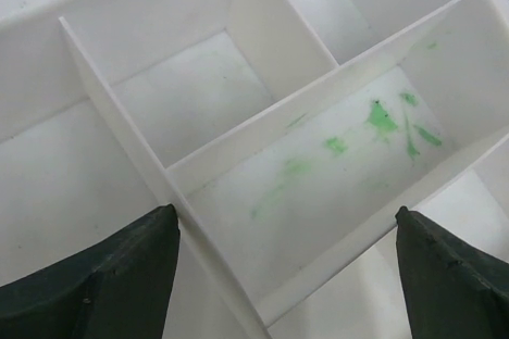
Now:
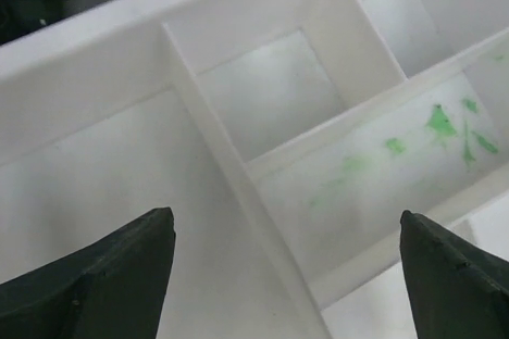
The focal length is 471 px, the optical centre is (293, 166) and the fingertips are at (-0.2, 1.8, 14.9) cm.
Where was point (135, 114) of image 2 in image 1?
[43, 132]
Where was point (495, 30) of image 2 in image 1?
[423, 17]
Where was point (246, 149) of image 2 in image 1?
[168, 157]
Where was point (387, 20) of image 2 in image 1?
[318, 19]
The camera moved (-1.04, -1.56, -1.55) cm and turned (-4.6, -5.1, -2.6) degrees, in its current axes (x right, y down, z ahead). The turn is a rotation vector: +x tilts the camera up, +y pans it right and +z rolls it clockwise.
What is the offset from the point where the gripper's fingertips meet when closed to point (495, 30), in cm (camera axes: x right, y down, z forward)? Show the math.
Same point in image 1: (423, 17)
Lens distortion: small
Without the rotation = (423, 17) rotated by (4.6, 5.1, 2.6) degrees = (482, -24)
Disparity in y = -24 − 30 = -54 px
Pixels from centre = -24 − 166 = -190 px
Depth = (focal length × move down − pixels from centre × move ahead) ÷ disparity = (471 × (-1.56) − (-190) × (-1.55)) ÷ (-54) = (-734.76 − 294.5) ÷ (-54) = -1029.26 ÷ (-54) = 19.1 cm
Right of the camera = (x − centre x) × depth ÷ focal length = (495 − 293) × 19.1 ÷ 471 = 8.2 cm
Down from the camera = (y − centre y) × depth ÷ focal length = (30 − 166) × 19.1 ÷ 471 = -5.5 cm
Offset = (right, down, depth) − fingertips = (8.2, -5.5, 19.1) − (-0.2, 1.8, 14.9) = (8.4, -7.3, 4.2) cm
Between the fingers? no
